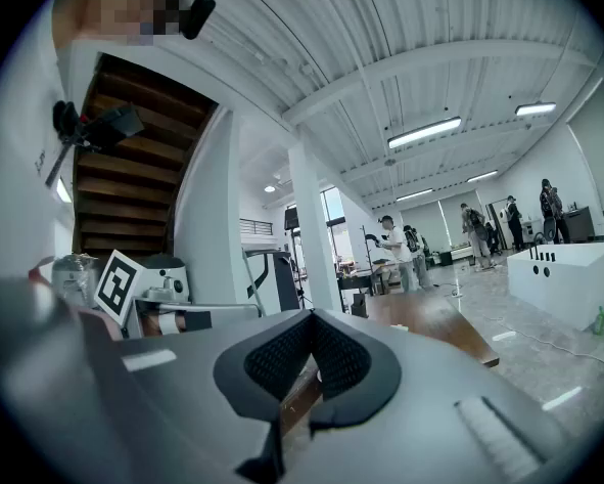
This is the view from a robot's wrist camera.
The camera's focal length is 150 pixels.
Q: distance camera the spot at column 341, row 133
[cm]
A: 194.5 centimetres.
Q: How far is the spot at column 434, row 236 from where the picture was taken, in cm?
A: 383.4 centimetres.
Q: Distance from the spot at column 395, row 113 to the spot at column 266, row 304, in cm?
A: 281.6 centimetres.
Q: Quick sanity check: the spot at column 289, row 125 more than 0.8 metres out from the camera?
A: Yes.
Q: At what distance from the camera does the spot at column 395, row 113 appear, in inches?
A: 58.5 inches.
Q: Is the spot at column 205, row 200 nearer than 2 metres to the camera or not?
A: Yes.
